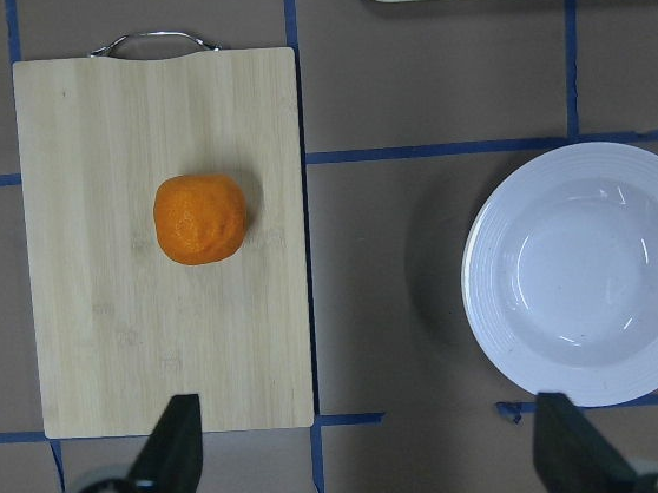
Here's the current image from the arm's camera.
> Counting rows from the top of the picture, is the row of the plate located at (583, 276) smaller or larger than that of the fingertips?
Smaller
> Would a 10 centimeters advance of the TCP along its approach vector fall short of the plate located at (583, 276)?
Yes
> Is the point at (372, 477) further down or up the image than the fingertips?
Down
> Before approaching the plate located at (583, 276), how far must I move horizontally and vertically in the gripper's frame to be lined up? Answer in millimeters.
222 millimeters right, 35 millimeters down
